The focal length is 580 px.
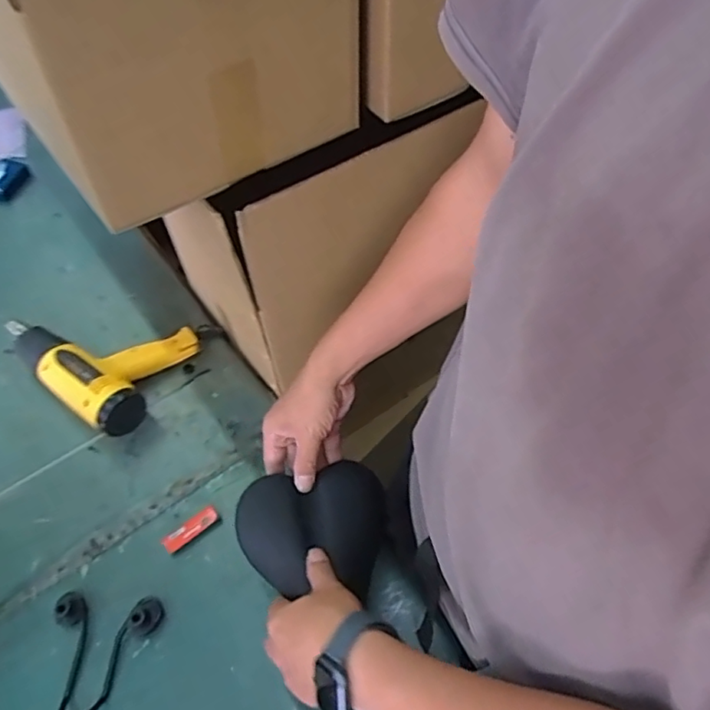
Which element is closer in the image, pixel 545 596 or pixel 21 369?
pixel 545 596

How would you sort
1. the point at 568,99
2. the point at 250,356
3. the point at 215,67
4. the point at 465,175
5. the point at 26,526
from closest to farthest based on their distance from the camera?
the point at 568,99, the point at 465,175, the point at 215,67, the point at 26,526, the point at 250,356

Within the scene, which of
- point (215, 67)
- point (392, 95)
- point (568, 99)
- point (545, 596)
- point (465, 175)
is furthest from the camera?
point (392, 95)

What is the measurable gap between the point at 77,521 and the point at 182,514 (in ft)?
0.442

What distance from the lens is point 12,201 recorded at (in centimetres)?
113.4

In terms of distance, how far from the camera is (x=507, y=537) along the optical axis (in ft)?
1.069

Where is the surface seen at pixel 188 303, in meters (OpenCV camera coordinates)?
(-0.277, -0.085, 0.978)

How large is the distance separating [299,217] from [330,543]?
349mm

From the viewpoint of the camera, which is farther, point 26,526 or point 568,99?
point 26,526

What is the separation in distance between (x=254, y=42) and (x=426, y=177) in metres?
0.249

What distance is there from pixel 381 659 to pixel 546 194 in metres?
0.335

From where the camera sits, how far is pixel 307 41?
0.569m

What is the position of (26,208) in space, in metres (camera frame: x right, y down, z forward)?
(-0.611, -0.272, 1.111)

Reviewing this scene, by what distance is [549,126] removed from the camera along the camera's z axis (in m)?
0.235

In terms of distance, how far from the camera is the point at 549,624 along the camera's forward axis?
332 mm

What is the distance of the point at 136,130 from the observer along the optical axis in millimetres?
544

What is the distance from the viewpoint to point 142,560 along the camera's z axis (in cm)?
72.6

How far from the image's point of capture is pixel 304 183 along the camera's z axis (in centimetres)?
62.1

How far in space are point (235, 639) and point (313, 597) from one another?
0.251m

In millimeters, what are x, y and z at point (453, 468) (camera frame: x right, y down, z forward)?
(61, 70, 352)

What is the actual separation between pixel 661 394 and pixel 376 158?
0.510 meters

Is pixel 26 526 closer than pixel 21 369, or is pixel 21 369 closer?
pixel 26 526

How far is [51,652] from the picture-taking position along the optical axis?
66.2 cm
